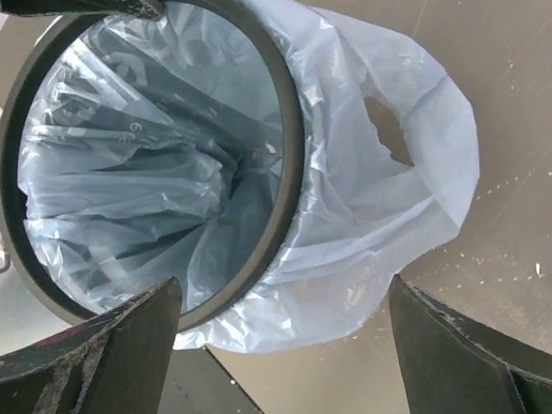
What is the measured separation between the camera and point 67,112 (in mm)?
281

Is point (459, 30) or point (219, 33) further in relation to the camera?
point (459, 30)

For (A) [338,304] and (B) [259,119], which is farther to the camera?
(B) [259,119]

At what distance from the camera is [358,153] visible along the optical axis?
0.744ft

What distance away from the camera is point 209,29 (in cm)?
25.5

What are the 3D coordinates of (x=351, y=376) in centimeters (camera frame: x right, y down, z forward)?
(7.9, 17.7, 42.5)

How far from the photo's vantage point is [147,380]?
111 mm

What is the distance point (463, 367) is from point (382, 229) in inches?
5.94

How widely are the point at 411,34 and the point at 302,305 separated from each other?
33.1cm

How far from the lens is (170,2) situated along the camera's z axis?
0.238 metres

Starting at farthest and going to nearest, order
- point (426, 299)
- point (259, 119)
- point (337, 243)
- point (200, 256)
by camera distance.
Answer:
point (259, 119) → point (200, 256) → point (337, 243) → point (426, 299)

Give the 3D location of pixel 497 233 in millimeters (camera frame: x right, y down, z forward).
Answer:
(207, 25, 379)

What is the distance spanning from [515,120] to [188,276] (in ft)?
1.062

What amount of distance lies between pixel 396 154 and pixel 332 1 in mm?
184

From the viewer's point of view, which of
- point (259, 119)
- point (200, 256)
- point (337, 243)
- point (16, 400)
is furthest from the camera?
point (259, 119)

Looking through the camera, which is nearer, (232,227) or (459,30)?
(232,227)

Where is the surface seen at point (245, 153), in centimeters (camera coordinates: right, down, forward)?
(-3.1, -5.6, 44.5)

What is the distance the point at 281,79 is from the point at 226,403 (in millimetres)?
407

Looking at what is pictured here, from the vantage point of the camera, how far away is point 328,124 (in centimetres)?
20.0

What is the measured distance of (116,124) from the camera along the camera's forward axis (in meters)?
0.309

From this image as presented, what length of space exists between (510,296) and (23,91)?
414 mm

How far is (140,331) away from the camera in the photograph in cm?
10.7

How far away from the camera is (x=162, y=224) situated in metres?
0.328
